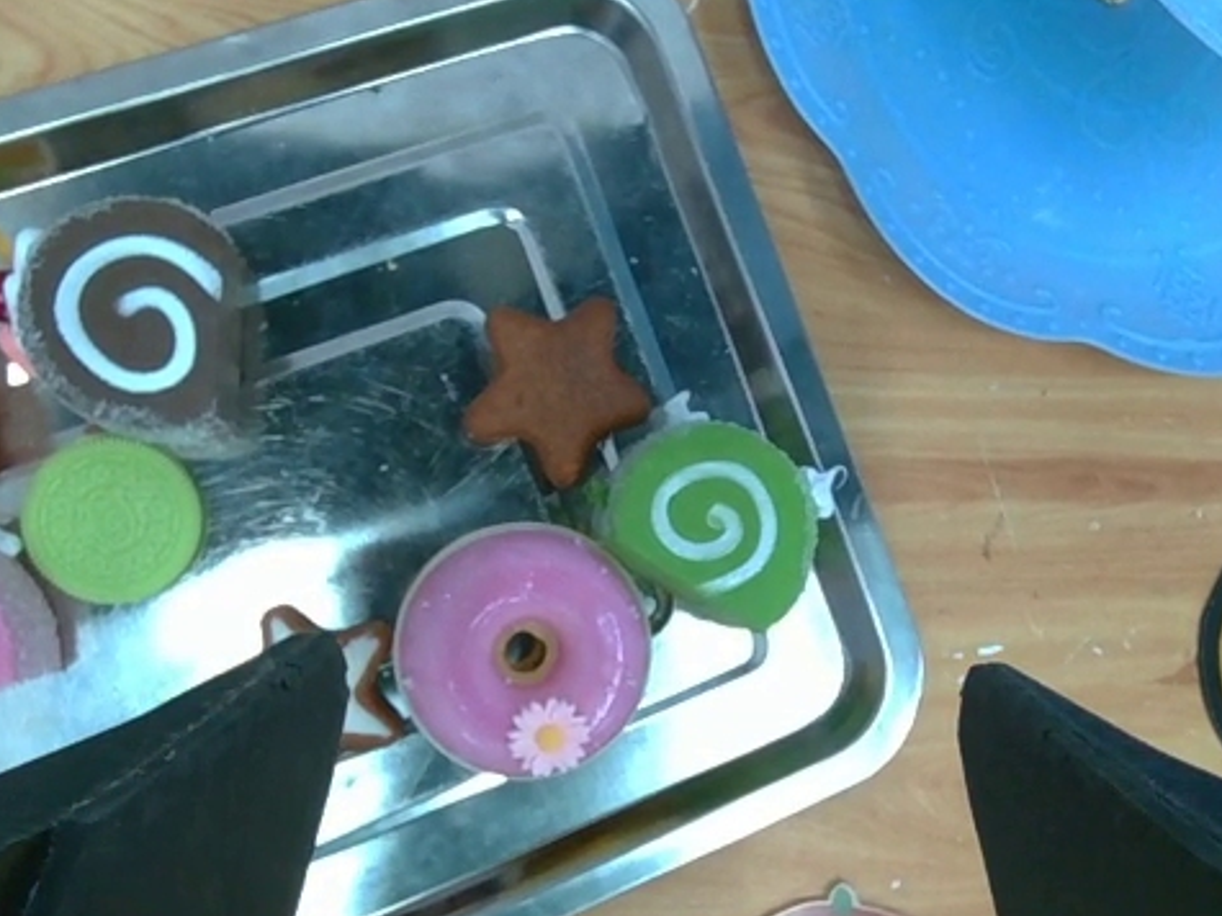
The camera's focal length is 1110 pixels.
Vertical direction of the pink donut at (x=523, y=649) from the brown swirl roll at (x=142, y=317) in the frame: down
In image terms, the vertical direction the steel tray at (x=780, y=400) must move to reach the pink donut at (x=523, y=649) is down.
Vertical direction in the photo, the green disc at (x=111, y=521) to the brown swirl roll at (x=142, y=317): up.
In this photo, the way the brown swirl roll at (x=142, y=317) must go, left or right, to reach the pink donut at (x=523, y=649) is right.
